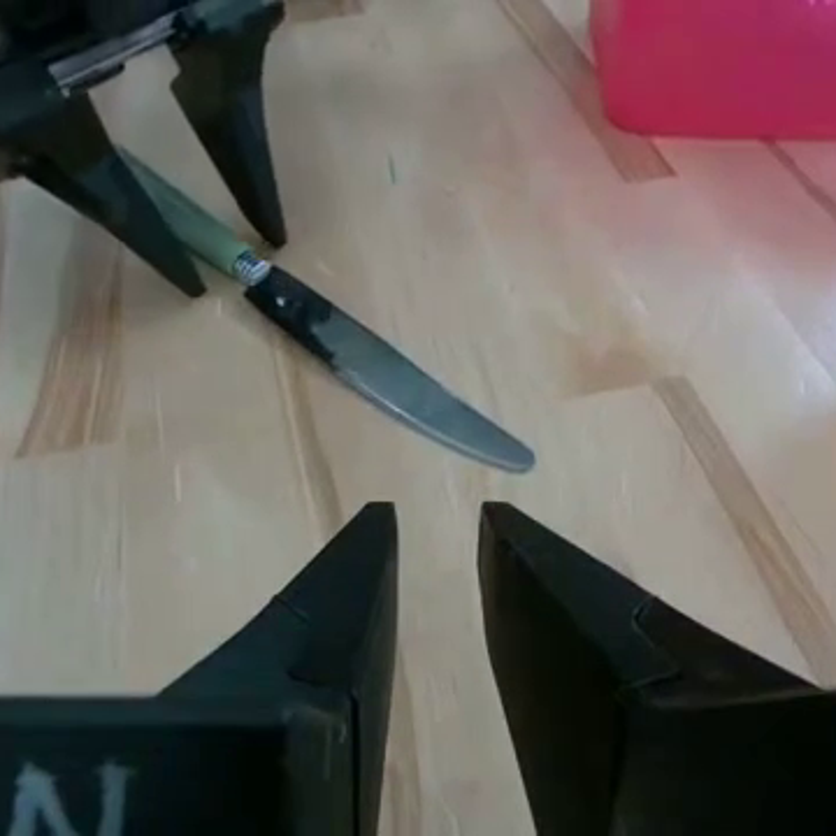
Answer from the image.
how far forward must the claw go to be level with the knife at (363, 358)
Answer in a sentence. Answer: The knife at (363, 358) lies ahead of the gripper tips, along the gripper axis, by 13.8 cm.
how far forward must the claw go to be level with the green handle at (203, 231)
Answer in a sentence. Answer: The green handle at (203, 231) lies ahead of the gripper tips, along the gripper axis, by 18.3 cm.
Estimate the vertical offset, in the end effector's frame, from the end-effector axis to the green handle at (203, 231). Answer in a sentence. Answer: The up/down offset of the green handle at (203, 231) from the tool axis, in the gripper's own frame, is 2.2 cm up.
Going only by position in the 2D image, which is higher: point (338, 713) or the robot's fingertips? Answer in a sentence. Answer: The robot's fingertips are higher in the 2D image.
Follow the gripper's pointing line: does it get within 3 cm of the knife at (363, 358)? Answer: yes
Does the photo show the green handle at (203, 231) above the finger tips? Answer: Yes.
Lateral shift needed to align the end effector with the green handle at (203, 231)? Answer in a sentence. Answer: To be in line with the green handle at (203, 231), the fingertips should slide 7.4 cm left.
